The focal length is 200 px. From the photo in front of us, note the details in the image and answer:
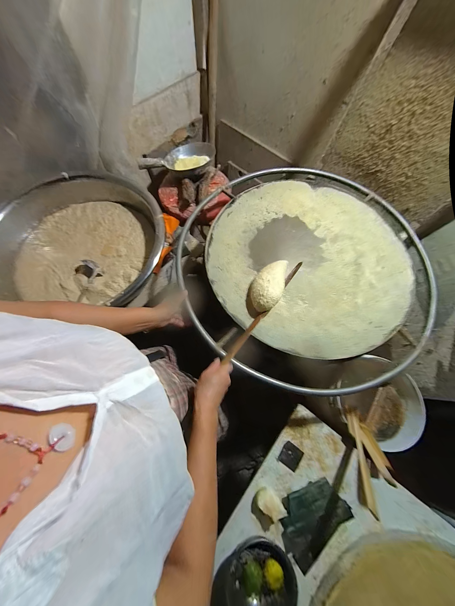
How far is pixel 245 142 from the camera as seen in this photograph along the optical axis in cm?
106.7

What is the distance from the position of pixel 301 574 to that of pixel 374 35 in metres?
1.51

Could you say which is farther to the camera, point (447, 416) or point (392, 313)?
point (447, 416)

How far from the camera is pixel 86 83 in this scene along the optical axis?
658mm

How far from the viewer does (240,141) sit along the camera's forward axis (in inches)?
42.76

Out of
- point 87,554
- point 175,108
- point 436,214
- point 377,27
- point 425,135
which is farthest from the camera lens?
point 175,108

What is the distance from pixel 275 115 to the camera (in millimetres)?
895

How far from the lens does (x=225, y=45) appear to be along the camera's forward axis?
846 millimetres

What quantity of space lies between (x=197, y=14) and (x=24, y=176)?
2.998 ft

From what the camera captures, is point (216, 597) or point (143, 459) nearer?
point (143, 459)

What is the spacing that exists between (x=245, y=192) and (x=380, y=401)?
91.0cm

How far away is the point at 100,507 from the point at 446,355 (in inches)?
40.29

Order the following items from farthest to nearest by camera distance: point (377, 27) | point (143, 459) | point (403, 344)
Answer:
point (403, 344), point (377, 27), point (143, 459)

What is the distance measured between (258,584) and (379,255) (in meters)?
0.93

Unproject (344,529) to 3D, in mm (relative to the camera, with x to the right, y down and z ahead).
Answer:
(317, 617, 533)

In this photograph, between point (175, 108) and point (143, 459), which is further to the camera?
point (175, 108)

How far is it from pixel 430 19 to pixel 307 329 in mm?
850

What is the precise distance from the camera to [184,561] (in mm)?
248

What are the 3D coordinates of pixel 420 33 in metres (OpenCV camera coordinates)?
(0.515, -0.719, 0.522)

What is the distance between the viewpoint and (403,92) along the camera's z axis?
610 mm

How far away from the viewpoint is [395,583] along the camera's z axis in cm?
50.2

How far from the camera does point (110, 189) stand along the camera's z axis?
79.4 centimetres

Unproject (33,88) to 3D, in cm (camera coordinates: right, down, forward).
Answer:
(-58.9, -65.4, 59.6)
